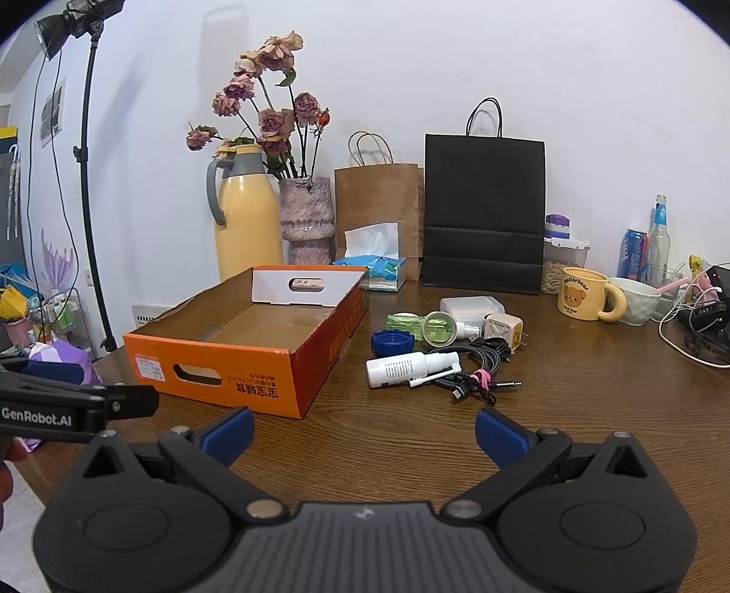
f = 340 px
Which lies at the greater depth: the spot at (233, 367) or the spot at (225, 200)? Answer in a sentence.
Of the spot at (233, 367) and the spot at (225, 200), the one farther from the camera is the spot at (225, 200).
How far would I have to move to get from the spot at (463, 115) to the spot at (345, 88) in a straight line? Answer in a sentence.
Measured in 3D, the distance from the spot at (463, 115) to the spot at (345, 88) is 11.7 inches.
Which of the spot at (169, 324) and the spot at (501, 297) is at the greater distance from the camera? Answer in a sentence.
Given the spot at (169, 324) and the spot at (501, 297), the farther one from the lens is the spot at (501, 297).
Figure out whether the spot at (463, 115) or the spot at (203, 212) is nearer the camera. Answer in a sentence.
Comparing how far the spot at (203, 212) and the spot at (463, 115) are from the camera, the nearer is the spot at (463, 115).
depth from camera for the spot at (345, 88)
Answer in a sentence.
Seen from the camera, the spot at (345, 88) lies at a depth of 27.2 inches.
